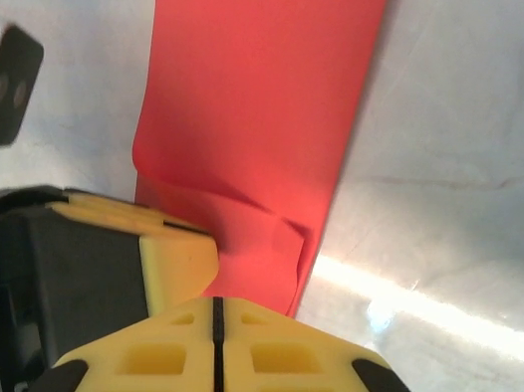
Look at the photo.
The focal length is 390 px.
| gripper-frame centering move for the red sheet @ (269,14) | Right 1.7 centimetres, up 6.2 centimetres. |
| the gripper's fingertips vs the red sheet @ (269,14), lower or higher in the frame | Lower. |
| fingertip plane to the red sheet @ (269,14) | 7.1 centimetres. |
